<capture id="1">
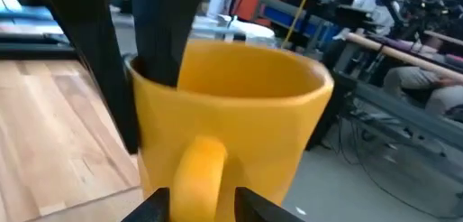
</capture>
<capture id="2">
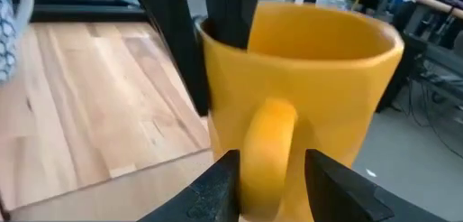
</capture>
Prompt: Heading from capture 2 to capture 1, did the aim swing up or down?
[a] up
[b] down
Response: [a] up

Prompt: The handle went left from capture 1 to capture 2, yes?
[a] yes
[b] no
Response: [b] no

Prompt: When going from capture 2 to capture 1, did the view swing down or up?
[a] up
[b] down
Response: [a] up

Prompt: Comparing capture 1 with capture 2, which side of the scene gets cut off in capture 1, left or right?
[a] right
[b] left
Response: [b] left

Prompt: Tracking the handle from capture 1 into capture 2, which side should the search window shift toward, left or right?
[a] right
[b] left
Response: [a] right

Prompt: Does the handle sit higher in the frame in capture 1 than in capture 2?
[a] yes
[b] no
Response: [b] no

